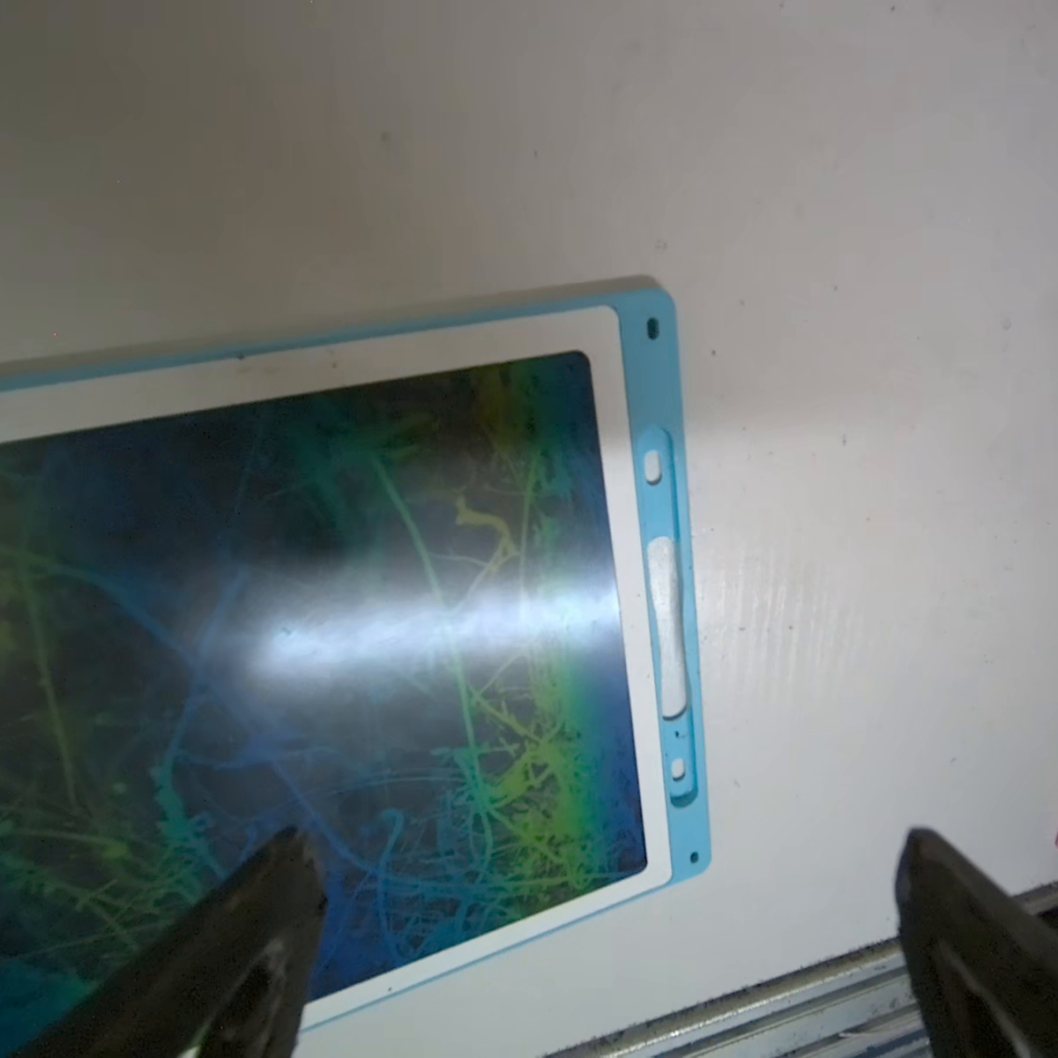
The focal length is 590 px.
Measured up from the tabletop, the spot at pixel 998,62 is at 0.0 in.
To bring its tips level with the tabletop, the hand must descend 3.1 in.
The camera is 5.8 in above the tabletop.
